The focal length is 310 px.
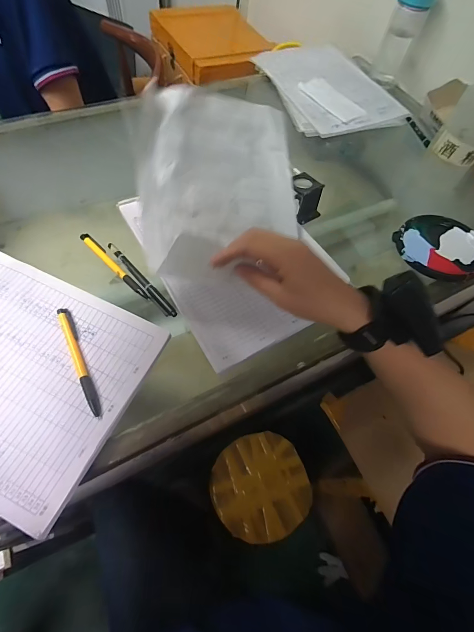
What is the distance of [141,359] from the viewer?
348mm

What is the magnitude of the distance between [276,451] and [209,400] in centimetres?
47.9

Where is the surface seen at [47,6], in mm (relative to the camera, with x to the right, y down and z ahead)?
(-351, -573, 585)

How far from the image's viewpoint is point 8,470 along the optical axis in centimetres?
28.9

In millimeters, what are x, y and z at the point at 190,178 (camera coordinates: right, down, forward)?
(-56, -164, 377)

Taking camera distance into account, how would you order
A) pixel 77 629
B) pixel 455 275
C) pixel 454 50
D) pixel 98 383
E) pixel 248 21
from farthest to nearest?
pixel 248 21
pixel 77 629
pixel 454 50
pixel 455 275
pixel 98 383

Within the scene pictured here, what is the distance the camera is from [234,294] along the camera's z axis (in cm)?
40.0

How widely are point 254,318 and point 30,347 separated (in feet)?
0.830

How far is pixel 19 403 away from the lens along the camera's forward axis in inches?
12.46

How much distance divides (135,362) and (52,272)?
41.8 cm

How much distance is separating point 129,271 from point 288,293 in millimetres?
216

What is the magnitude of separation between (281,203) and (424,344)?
25.7cm

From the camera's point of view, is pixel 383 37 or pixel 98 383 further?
pixel 383 37

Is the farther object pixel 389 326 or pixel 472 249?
pixel 472 249

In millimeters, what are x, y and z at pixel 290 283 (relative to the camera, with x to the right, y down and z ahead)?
(50, -30, 292)

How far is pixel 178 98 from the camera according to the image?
35.7 centimetres

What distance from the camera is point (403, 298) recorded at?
0.258 meters

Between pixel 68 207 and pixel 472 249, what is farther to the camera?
pixel 68 207

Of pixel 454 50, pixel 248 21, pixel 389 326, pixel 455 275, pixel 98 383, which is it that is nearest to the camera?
pixel 389 326

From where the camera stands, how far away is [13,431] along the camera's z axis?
305 millimetres

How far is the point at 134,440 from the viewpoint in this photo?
32.5 centimetres

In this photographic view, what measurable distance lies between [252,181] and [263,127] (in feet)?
0.240

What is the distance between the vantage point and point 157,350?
354 mm
